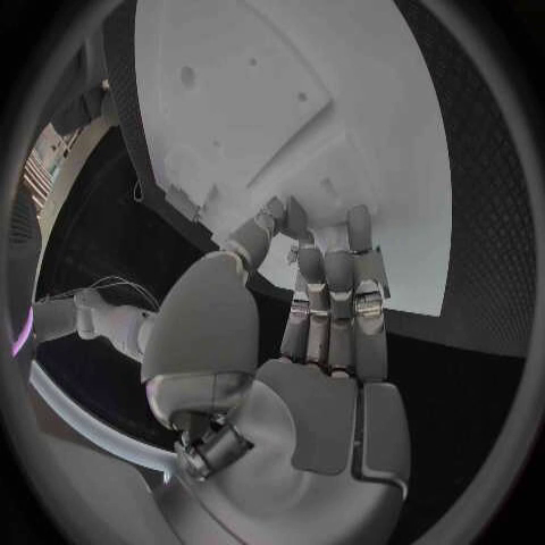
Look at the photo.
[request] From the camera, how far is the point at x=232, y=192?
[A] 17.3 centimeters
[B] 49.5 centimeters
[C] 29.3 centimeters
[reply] [A]
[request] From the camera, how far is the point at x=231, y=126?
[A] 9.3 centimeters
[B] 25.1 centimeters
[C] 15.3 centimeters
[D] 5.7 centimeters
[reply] [A]
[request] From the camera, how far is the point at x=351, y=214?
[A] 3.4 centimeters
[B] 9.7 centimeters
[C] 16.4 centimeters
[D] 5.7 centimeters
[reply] [B]
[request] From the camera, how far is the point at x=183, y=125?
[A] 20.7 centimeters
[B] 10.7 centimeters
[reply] [B]
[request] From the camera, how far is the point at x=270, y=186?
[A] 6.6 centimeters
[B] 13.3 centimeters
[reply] [B]
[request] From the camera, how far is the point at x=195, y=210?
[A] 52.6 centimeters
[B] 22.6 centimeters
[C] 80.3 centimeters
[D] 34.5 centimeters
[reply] [B]
